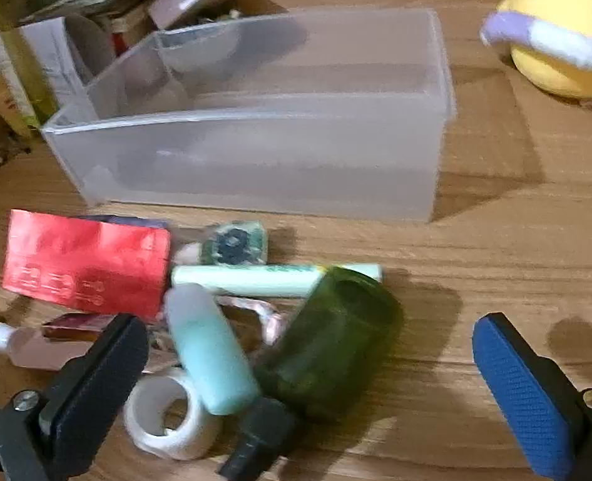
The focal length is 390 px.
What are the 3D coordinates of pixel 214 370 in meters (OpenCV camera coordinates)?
(-0.031, 0.050, 0.140)

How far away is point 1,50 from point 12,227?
25.1 centimetres

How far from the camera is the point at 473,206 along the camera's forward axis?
0.21 meters

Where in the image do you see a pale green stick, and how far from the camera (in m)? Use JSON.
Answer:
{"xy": [273, 280], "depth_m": 0.191}

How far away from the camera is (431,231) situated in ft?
0.68

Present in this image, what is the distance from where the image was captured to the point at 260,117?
177 millimetres

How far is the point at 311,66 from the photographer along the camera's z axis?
0.31 m

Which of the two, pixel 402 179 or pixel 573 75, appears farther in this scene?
pixel 573 75

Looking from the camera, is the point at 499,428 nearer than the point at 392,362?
Yes

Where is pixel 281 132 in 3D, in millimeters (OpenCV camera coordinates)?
(-7, -52, 182)

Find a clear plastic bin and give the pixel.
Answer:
[268,121]

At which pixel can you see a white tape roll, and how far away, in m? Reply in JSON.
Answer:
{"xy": [171, 417], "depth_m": 0.162}

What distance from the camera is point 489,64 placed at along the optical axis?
32.1 centimetres

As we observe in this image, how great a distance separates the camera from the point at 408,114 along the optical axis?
0.515 feet

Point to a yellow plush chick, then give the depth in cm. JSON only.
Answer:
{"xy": [579, 0], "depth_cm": 17.8}

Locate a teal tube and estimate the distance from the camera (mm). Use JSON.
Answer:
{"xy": [208, 351], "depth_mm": 147}

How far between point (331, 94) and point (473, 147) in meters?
0.14

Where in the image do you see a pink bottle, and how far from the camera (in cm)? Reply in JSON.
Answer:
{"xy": [28, 349], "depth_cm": 17.7}

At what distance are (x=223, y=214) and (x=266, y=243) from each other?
4.3 cm

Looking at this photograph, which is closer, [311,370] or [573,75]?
[311,370]

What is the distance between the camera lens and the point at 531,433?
69 mm

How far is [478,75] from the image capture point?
0.31 m

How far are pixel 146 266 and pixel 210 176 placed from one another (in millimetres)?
65
